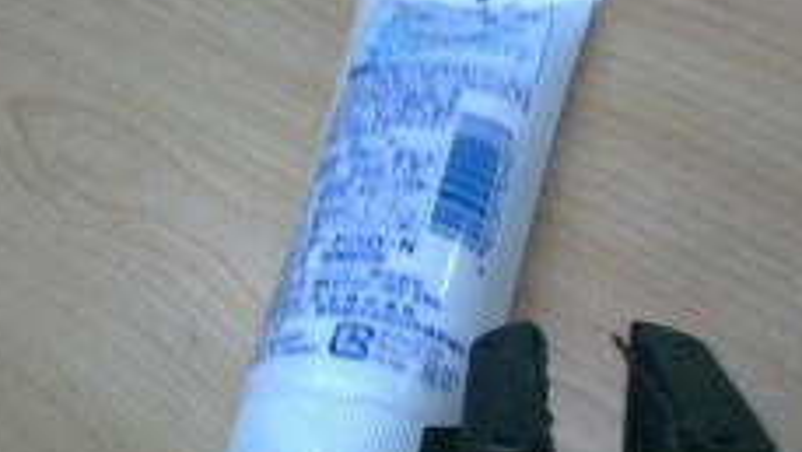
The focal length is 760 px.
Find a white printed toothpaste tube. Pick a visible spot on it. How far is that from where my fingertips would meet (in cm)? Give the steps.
Where the fingertips would meet: pixel (577, 380), depth ≈ 11.2 cm
White printed toothpaste tube: pixel (471, 33), depth ≈ 16.6 cm
Ahead = object depth - fingertip depth = 16.6 - 11.2 = 5.4 cm
Right of the fingertips ≈ -1.9 cm
Down from the fingertips ≈ -7.2 cm
Distance = sqrt(ahead^2 + right^2 + down^2) = sqrt(5.4^2 + (-1.9)^2 + (-7.2)^2) = 9.2 cm
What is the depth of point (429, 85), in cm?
15.2
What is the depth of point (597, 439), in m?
0.15
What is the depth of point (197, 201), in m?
0.18
